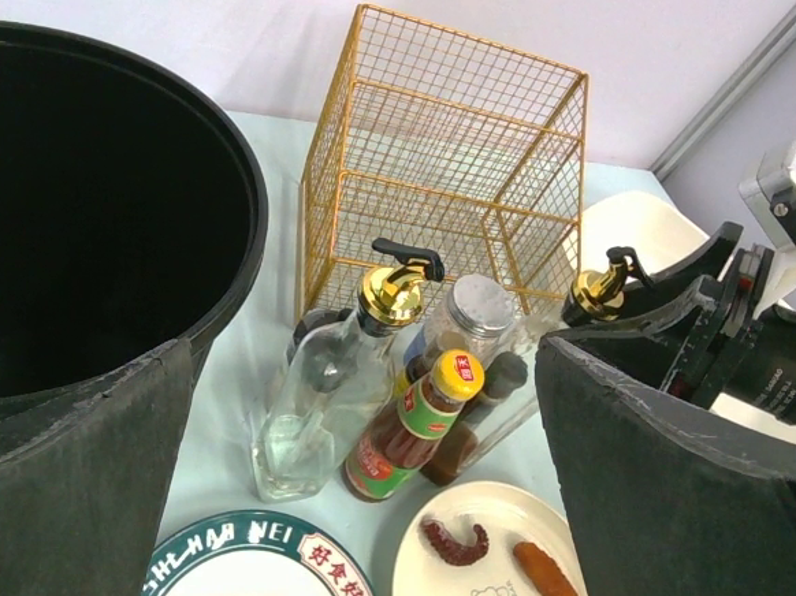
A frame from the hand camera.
Not the length, the width: how wide is the cap at (456, 375)?
A. 1.3 inches
B. 2.6 inches

A.

What's the range from the camera to the gold pourer at (391, 285)?
A. 6.1 inches
B. 12.0 inches

B.

